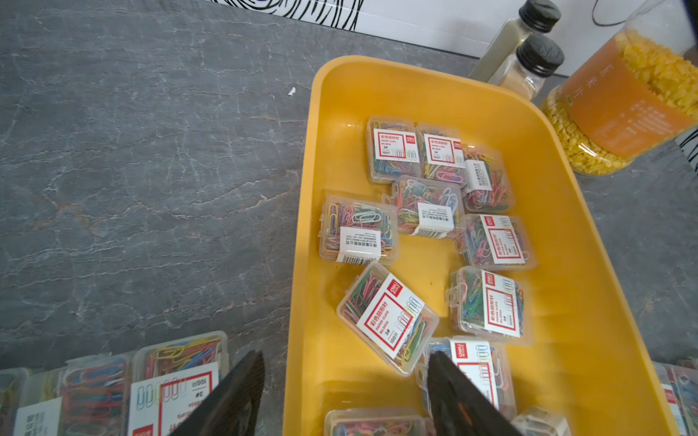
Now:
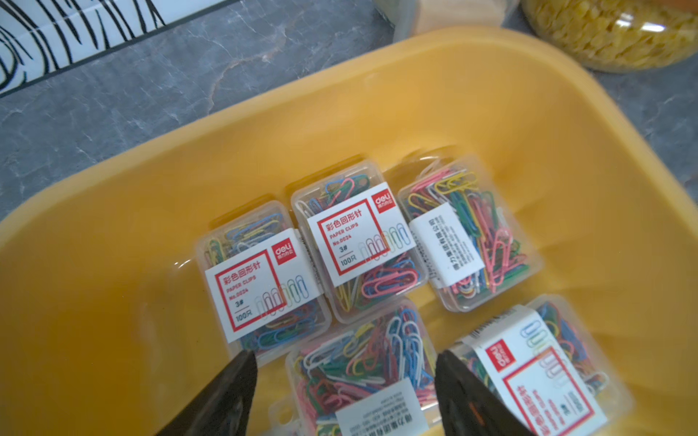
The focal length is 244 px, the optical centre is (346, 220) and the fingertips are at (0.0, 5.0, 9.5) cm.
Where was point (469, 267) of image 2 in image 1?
[485, 187]
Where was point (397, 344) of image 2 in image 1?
[446, 198]
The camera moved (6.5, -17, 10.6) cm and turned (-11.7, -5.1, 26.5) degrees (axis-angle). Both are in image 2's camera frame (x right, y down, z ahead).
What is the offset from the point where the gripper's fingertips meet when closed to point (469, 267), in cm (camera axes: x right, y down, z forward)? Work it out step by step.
In image 1: (485, 187)
Lens distortion: small
Corrected for the turn = (485, 187) rotated by (11.7, 5.1, -26.5) degrees = (481, 58)
Disparity in y = 58 − 267 = -209 px
Pixels from centre = 58 − 220 = -162 px
Depth = (focal length × move down − pixels from centre × move ahead) / disparity = (244 × (-17) − (-162) × 10.6) / (-209) = (-4148 − (-1717.2)) / (-209) = -2430.8 / (-209) = 11.6 cm
Right of the camera = (x − centre x) × depth / focal length = (469 − 346) × 11.6 / 244 = 5.8 cm
Down from the camera = (y − centre y) × depth / focal length = (267 − 220) × 11.6 / 244 = 2.2 cm
Offset = (right, down, depth) − fingertips = (5.8, 2.2, 11.6) − (0.0, 5.0, 9.5) = (5.8, -2.8, 2.1) cm
Between the fingers? no
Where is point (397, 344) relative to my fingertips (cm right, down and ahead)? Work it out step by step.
In image 1: (446, 198)
Lens distortion: small
Corrected for the turn = (446, 198) rotated by (11.7, 5.1, -26.5) degrees = (444, 93)
Disparity in y = 93 − 344 = -251 px
Pixels from centre = 93 − 220 = -127 px
Depth = (focal length × move down − pixels from centre × move ahead) / disparity = (244 × (-17) − (-127) × 10.6) / (-251) = (-4148 − (-1346.2)) / (-251) = -2801.8 / (-251) = 11.2 cm
Right of the camera ≈ 2.3 cm
Down from the camera ≈ 5.3 cm
Offset = (right, down, depth) − fingertips = (2.3, 5.3, 11.2) − (0.0, 5.0, 9.5) = (2.3, 0.3, 1.7) cm
Between the fingers? maybe
